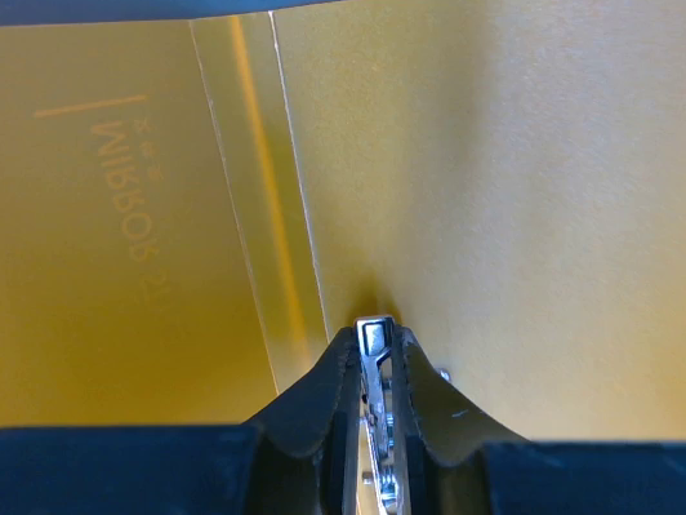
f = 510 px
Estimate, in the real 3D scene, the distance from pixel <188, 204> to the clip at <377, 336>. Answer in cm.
A straight line from pixel <188, 204> to the clip at <377, 336> would be 6.2 centimeters long.
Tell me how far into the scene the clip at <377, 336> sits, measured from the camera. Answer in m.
The distance between the lens and the clip at <377, 336> is 0.143 meters.
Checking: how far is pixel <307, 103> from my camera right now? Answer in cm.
Pixel <307, 103> lies at roughly 12.8 centimeters from the camera.
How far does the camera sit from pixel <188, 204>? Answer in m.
Along the camera's viewing axis, pixel <188, 204> is 0.132 meters out.
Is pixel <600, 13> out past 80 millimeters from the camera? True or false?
true
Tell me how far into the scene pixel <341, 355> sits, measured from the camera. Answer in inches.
From the viewpoint of this photo, pixel <341, 355> is 4.7 inches away.
